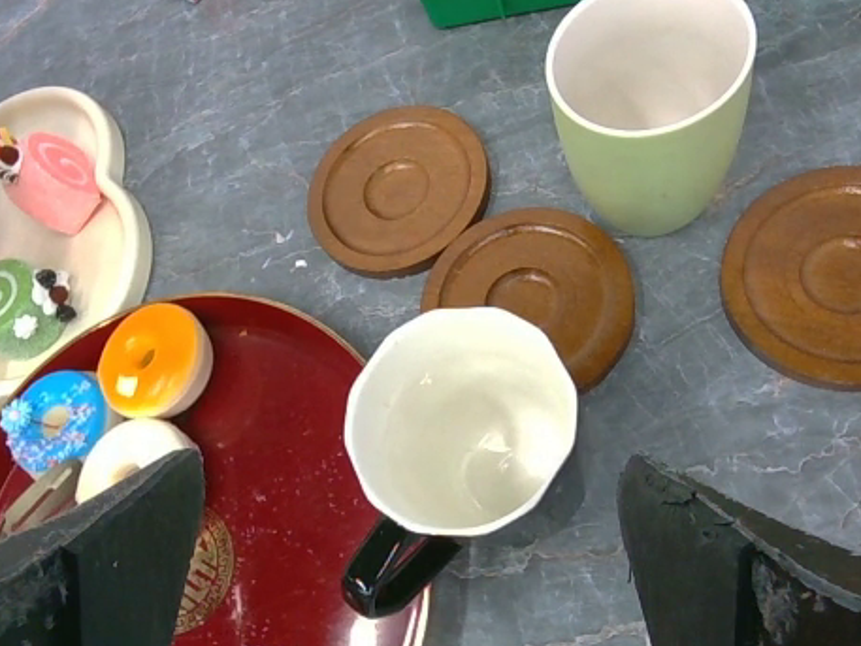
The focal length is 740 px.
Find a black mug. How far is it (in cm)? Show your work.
Position in the image: (460, 422)
Edges: (350, 461), (561, 463)
Size in the image = sqrt((561 - 350)^2 + (463 - 461)^2) = 211 px
Physical size ≈ 7.4 cm
Depth = focal length * physical size / size in the image = 740 * 7.4 / 211 = 26.0 cm
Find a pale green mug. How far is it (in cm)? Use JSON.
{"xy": [649, 100], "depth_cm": 35.9}
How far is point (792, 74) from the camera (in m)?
0.384
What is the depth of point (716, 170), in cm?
32.4
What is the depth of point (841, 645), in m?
0.074
